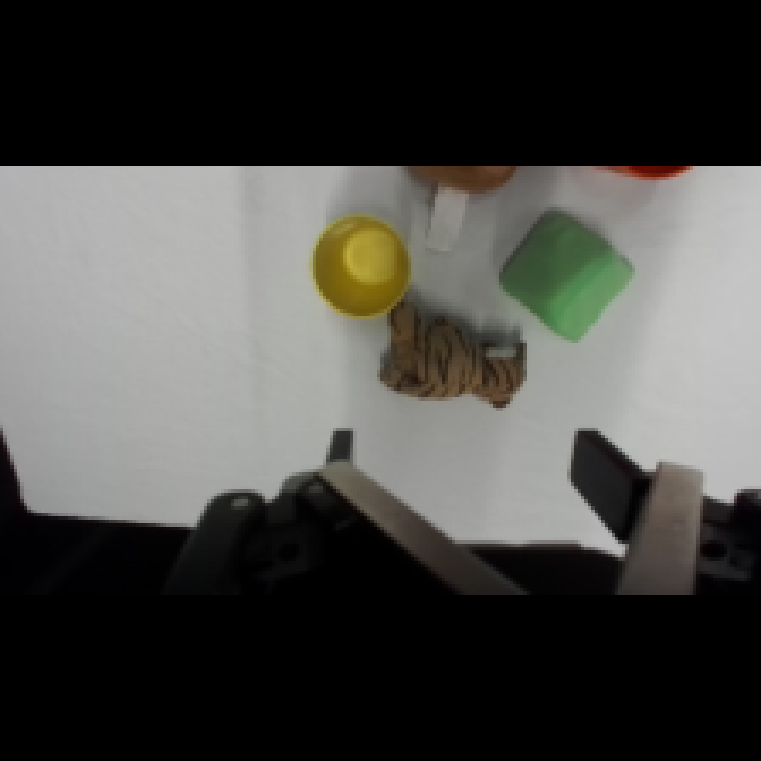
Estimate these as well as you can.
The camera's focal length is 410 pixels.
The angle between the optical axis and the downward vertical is 22°.
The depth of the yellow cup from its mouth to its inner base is 7.0 centimeters.
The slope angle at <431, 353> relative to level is 43°.
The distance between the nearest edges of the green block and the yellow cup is 8.3 centimeters.
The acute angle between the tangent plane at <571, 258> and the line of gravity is 54°.
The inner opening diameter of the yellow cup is 7.3 centimeters.
